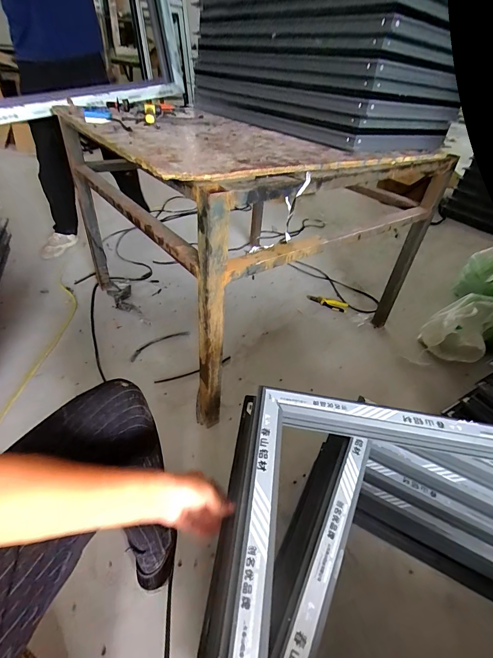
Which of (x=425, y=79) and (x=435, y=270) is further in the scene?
(x=435, y=270)

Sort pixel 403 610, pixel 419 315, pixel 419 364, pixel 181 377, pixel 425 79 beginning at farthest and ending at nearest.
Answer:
pixel 419 315, pixel 419 364, pixel 181 377, pixel 425 79, pixel 403 610

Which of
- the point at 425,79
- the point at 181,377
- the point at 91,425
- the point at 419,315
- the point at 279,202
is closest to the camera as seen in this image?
the point at 91,425

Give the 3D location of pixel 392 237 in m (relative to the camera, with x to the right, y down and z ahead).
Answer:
(0.957, -0.604, 2.137)

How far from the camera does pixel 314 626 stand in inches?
15.80

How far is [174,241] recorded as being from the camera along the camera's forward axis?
2.655 ft

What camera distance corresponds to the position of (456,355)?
126.4cm

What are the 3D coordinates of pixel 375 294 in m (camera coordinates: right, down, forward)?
(0.673, -0.179, 1.692)

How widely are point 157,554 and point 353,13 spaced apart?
4.506ft

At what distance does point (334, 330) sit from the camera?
148.4cm

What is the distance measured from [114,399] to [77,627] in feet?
1.803

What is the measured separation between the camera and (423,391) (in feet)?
4.351

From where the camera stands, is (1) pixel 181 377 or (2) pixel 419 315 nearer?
(1) pixel 181 377

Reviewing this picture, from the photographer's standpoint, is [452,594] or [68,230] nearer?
[452,594]

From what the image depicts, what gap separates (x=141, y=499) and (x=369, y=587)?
2.123 ft

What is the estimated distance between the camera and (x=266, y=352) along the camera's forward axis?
135.0 centimetres

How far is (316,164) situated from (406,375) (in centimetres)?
95.3

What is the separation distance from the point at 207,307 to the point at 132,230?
141.5cm

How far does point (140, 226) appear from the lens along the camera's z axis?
0.900 meters

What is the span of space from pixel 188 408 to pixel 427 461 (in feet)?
2.282

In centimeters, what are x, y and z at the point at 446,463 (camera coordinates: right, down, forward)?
(39.0, 26.1, 63.3)

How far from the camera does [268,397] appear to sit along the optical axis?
0.573 meters

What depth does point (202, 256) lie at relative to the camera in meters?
0.677
